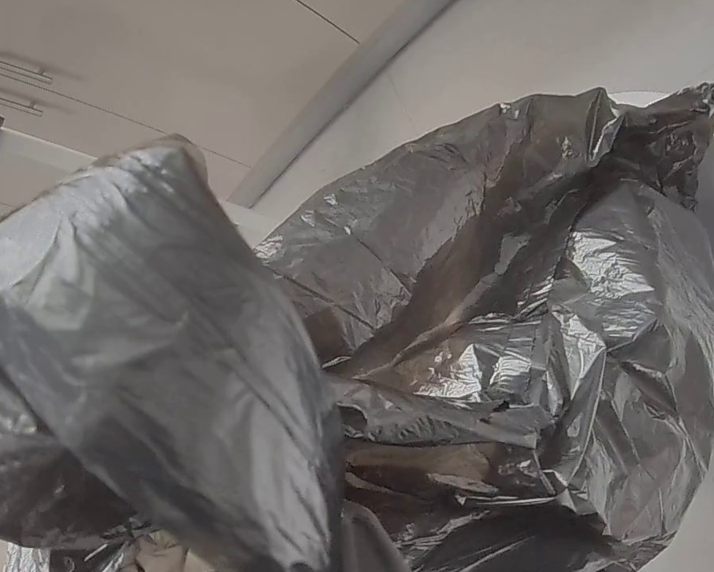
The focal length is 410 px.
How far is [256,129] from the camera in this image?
0.85 metres

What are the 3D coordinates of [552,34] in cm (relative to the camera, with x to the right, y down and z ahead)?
(30.6, -38.5, 55.4)

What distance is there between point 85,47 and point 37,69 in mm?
108

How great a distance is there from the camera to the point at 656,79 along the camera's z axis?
43.1 cm

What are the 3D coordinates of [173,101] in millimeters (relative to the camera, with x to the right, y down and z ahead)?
(-356, -366, 728)

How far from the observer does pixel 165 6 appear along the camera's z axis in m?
0.56

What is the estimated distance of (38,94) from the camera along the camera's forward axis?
0.61 m

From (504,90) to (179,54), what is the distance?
56.3cm

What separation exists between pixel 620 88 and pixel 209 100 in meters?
0.71

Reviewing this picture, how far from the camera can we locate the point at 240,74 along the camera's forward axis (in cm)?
72.0

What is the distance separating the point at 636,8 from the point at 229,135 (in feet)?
2.54

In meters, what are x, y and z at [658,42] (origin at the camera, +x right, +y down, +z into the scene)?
(0.399, -0.316, 0.431)

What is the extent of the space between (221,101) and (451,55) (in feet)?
1.48

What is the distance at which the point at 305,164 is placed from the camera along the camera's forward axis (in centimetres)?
98.8

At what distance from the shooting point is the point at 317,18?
0.66m

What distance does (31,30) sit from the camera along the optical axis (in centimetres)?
51.0

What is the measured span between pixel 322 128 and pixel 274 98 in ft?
0.64

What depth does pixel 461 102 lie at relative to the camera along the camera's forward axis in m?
0.67
